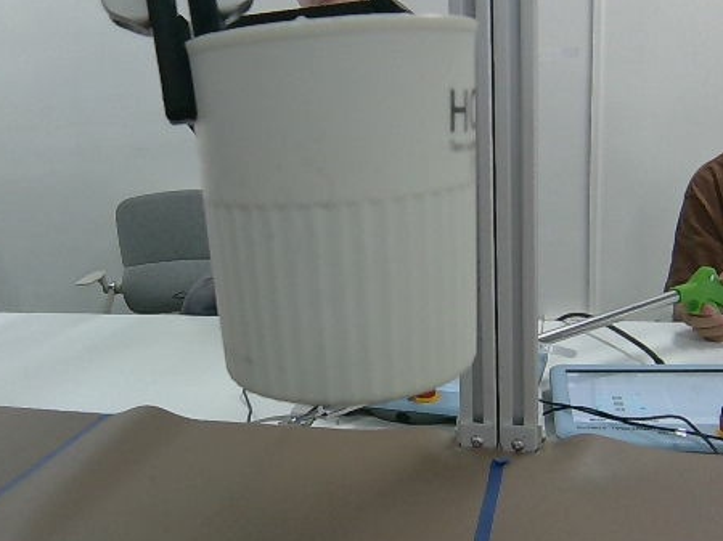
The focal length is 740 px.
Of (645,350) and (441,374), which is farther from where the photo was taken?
(645,350)

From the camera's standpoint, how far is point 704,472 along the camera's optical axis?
1.873ft

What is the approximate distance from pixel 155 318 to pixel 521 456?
1.05 m

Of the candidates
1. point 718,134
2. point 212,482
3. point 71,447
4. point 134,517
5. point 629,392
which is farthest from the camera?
point 718,134

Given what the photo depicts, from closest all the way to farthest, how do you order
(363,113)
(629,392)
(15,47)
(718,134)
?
1. (363,113)
2. (629,392)
3. (718,134)
4. (15,47)

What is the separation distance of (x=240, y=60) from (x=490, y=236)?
1.261 ft

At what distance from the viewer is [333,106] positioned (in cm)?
21.2

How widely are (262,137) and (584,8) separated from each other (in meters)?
2.32

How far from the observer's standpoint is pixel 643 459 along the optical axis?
593mm

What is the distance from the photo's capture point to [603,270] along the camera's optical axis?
2.47m

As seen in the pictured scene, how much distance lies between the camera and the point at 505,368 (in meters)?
0.60

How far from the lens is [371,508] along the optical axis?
543mm

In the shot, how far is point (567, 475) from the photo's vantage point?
576 mm

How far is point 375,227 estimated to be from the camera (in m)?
0.22

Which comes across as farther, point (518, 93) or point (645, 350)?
point (645, 350)

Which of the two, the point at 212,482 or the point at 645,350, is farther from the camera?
the point at 645,350

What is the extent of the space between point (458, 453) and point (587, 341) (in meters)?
0.61

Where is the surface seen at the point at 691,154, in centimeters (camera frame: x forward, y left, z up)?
(233.5, -99.9, 34.9)

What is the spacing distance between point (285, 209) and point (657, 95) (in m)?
2.34

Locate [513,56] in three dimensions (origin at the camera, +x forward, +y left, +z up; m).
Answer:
(0.550, -0.109, 0.154)

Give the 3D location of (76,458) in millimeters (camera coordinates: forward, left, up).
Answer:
(646, 255, -169)

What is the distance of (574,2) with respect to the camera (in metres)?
2.31

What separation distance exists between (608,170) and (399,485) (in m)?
2.02
